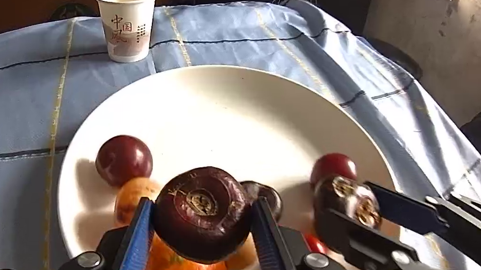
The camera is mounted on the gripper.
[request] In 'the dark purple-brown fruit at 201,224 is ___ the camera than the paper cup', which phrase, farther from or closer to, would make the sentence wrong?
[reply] Farther from.
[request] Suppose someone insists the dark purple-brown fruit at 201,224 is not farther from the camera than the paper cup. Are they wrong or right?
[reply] Right.
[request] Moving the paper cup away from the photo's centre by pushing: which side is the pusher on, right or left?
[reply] Right.
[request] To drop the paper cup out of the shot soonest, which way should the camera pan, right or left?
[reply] Right.
